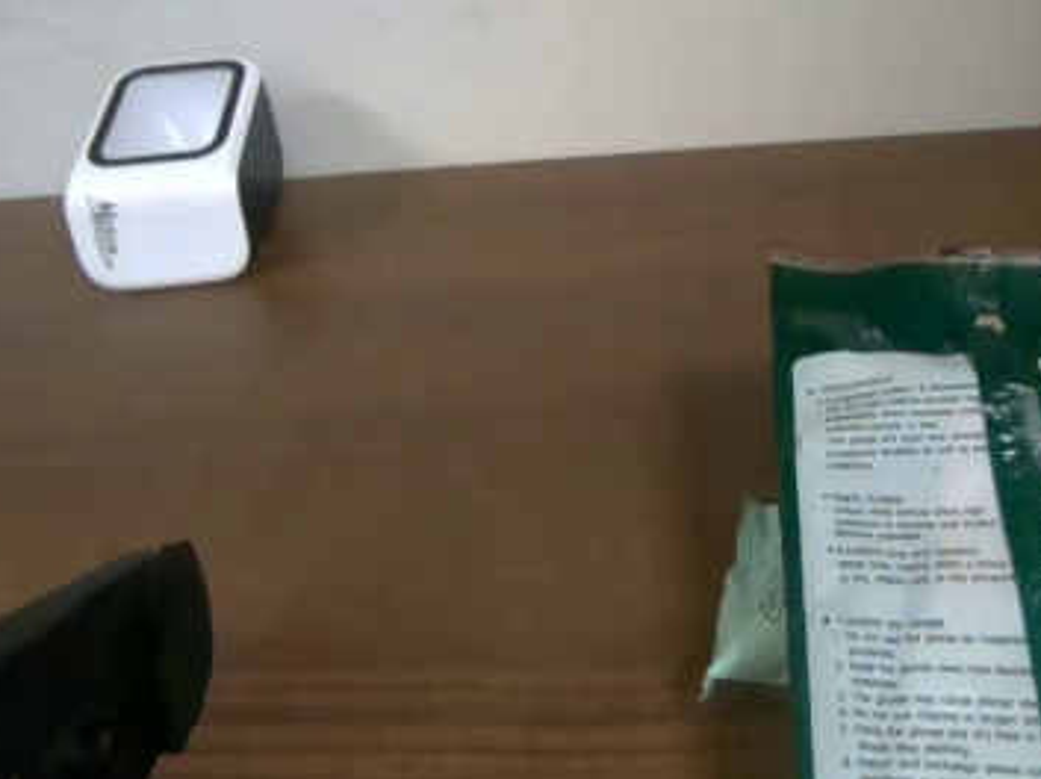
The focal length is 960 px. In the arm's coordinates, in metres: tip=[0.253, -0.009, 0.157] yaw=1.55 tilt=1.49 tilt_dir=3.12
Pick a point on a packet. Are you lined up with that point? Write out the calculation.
Packet: pixel (1036, 452)
Where the gripper would land if it went straight down: below the picture
Offset right in the picture: about 0.095 m
Offset up in the picture: about 0.134 m
Picture right, in the arm's axes = (cos(yaw), sin(yaw)) = (cos(1.55), sin(1.55)) = (0.021, 1.000)
Picture up, in the arm's axes = (-sin(yaw), cos(yaw)) = (-1.000, 0.021)
Move = offset right * picture right + offset up * picture up = 0.095 * (0.021, 1.000) + 0.134 * (-1.000, 0.021) = (-0.132, 0.098) m
New position = tip + move = (0.253, -0.009) + (-0.132, 0.098) = (0.121, 0.089) m
Length of the move = sqrt((-0.132)^2 + 0.098^2) = 0.164 m
Lined up (within 0.02 m)? 0.164 >= 0.02, so no
